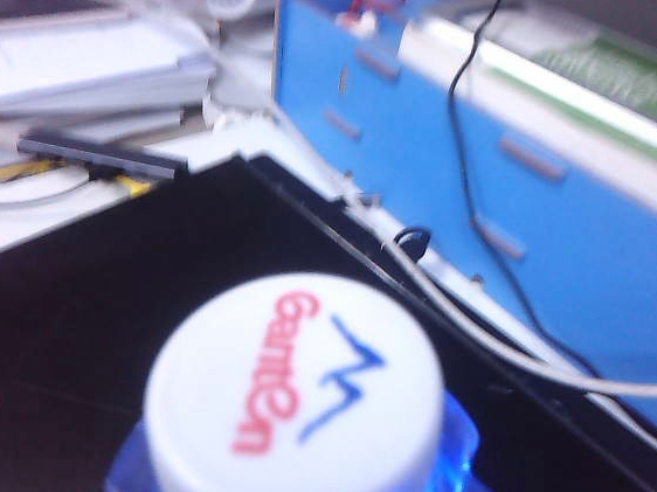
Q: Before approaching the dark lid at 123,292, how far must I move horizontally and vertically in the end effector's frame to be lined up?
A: 12.2 centimetres left, then 9.4 centimetres down
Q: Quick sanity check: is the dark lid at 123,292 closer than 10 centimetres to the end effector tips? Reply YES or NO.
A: NO
